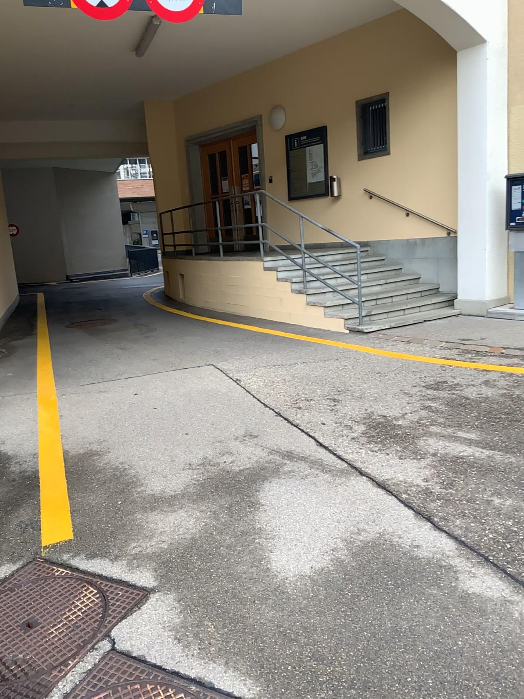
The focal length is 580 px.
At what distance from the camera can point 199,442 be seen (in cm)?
404

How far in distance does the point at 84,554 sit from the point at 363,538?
1.35 meters

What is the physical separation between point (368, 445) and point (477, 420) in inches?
35.0

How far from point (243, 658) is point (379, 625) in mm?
531

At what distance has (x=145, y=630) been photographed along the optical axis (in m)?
2.26

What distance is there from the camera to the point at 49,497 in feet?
9.25

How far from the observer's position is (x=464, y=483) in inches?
127

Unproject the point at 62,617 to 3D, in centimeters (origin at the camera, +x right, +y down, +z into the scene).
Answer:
(-81, 113, 238)

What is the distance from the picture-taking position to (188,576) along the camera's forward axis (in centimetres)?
258

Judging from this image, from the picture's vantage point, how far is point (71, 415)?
185 inches

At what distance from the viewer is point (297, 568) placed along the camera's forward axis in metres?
2.59

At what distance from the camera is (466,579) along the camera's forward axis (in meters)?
2.44

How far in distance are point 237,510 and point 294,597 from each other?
0.78 meters

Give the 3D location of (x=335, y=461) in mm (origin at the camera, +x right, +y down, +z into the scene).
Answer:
(466, 744, 3611)

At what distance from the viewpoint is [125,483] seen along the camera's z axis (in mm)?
3502

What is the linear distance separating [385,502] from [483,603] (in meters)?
0.86

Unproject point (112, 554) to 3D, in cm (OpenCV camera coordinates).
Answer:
(-72, 102, 279)
